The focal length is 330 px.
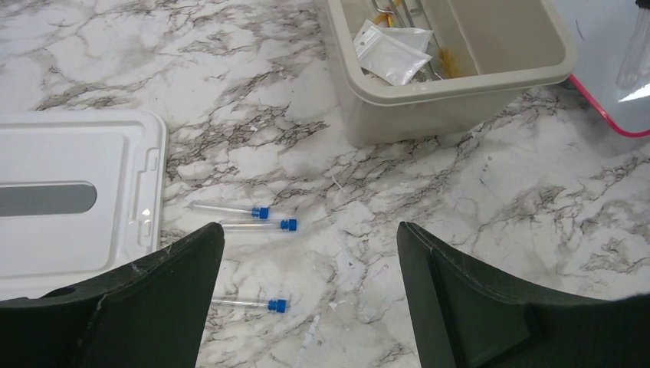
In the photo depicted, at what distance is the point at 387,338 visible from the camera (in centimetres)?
33.9

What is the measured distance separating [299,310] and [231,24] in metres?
0.381

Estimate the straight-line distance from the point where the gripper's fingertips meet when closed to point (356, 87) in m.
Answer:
0.154

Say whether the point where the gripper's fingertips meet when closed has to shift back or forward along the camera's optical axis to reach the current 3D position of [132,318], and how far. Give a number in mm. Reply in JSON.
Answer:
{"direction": "back", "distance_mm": 72}

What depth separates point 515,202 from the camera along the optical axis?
0.401 metres

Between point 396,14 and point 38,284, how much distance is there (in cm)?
52.5

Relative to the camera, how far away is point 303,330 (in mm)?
334

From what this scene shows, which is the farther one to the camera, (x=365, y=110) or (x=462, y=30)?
(x=462, y=30)

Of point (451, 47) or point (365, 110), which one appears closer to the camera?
point (365, 110)

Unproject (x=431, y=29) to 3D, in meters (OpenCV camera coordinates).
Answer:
(0.146, -0.225, 0.468)

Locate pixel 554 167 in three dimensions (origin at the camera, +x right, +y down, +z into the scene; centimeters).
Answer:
(29.1, -2.6, 42.3)

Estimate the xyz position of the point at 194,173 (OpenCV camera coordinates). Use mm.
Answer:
(-152, -16, 376)

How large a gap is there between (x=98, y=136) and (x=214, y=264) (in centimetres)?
32.3

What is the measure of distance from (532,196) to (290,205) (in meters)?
0.296

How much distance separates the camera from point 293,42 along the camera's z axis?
44.9 cm

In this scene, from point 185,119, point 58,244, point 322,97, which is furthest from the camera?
point 322,97

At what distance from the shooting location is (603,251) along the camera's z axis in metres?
0.392

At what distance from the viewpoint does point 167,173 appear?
1.224 ft

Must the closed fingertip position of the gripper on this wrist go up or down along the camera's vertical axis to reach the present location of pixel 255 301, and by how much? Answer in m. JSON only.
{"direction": "down", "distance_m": 0.097}

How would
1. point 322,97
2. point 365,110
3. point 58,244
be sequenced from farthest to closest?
point 322,97 > point 58,244 > point 365,110

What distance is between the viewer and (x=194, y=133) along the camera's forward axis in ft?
1.285

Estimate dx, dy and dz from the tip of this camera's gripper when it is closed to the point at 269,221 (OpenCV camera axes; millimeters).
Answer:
(-57, 17, 214)

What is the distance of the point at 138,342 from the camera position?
80mm

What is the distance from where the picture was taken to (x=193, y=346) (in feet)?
0.376

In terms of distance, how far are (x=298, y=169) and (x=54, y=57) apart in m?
0.338

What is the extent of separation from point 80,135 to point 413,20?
0.449m

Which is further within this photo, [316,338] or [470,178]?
[470,178]
